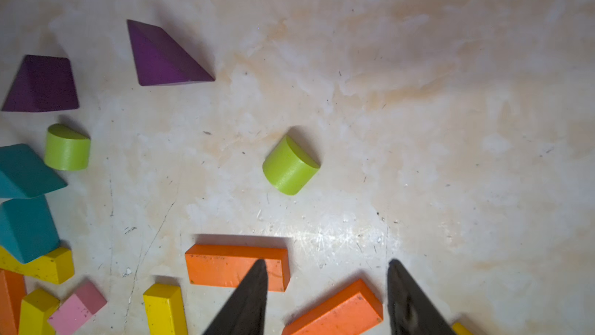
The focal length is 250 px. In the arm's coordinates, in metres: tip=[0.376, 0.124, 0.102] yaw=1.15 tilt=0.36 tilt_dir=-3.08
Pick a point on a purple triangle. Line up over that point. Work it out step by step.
Purple triangle: at (43, 90)
Where the gripper would land: (344, 188)
Gap right in the picture ≈ -0.245 m
Gap up in the picture ≈ 0.069 m
Picture right, in the arm's axes = (cos(yaw), sin(yaw)) = (cos(1.15), sin(1.15)) = (0.408, 0.913)
Picture up, in the arm's axes = (-sin(yaw), cos(yaw)) = (-0.913, 0.408)
Move = gap right × picture right + gap up × picture up = -0.245 × (0.408, 0.913) + 0.069 × (-0.913, 0.408) = (-0.163, -0.196) m
New position = tip + move = (0.376, 0.124) + (-0.163, -0.196) = (0.213, -0.072) m
Length of the move = √((-0.163)² + (-0.196)²) = 0.255 m
Lined up before moving (within 0.02 m)? 0.255 ≥ 0.02, so no
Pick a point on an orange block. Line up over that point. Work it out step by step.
Orange block: at (219, 265)
Where the gripper would land: (344, 188)
Gap right in the picture ≈ -0.103 m
Gap up in the picture ≈ -0.066 m
Picture right, in the arm's axes = (cos(yaw), sin(yaw)) = (cos(1.15), sin(1.15)) = (0.408, 0.913)
Picture up, in the arm's axes = (-sin(yaw), cos(yaw)) = (-0.913, 0.408)
Move = gap right × picture right + gap up × picture up = -0.103 × (0.408, 0.913) + (-0.066) × (-0.913, 0.408) = (0.018, -0.121) m
New position = tip + move = (0.376, 0.124) + (0.018, -0.121) = (0.394, 0.003) m
Length of the move = √(0.018² + (-0.121)²) = 0.122 m
Lined up before moving (within 0.02 m)? 0.122 ≥ 0.02, so no
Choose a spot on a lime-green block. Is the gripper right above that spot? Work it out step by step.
Lime-green block: at (289, 168)
Where the gripper would land: (344, 188)
Gap right in the picture ≈ -0.039 m
Gap up in the picture ≈ 0.018 m
Picture right, in the arm's axes = (cos(yaw), sin(yaw)) = (cos(1.15), sin(1.15)) = (0.408, 0.913)
Picture up, in the arm's axes = (-sin(yaw), cos(yaw)) = (-0.913, 0.408)
Move = gap right × picture right + gap up × picture up = -0.039 × (0.408, 0.913) + 0.018 × (-0.913, 0.408) = (-0.032, -0.028) m
New position = tip + move = (0.376, 0.124) + (-0.032, -0.028) = (0.344, 0.096) m
Length of the move = √((-0.032)² + (-0.028)²) = 0.043 m
Lined up (within 0.02 m)? 0.043 ≥ 0.02, so no
